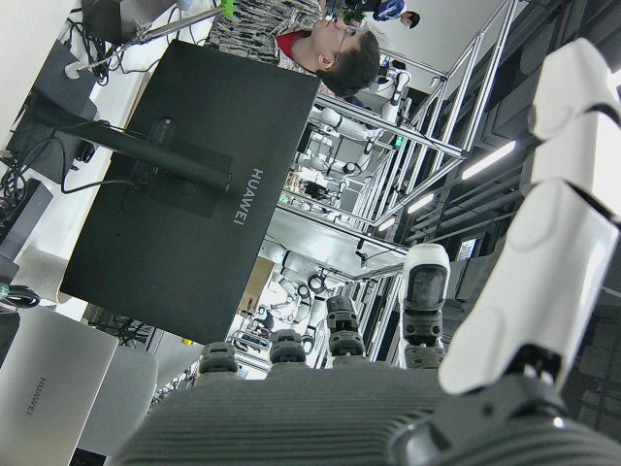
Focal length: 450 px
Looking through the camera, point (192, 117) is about 777 millimetres away.
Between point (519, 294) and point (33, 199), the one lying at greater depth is point (33, 199).
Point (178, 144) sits 768 millimetres from the camera.
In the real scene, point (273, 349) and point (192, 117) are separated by 649 millimetres, point to point.
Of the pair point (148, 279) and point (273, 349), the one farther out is point (148, 279).
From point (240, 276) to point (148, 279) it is 150 millimetres.
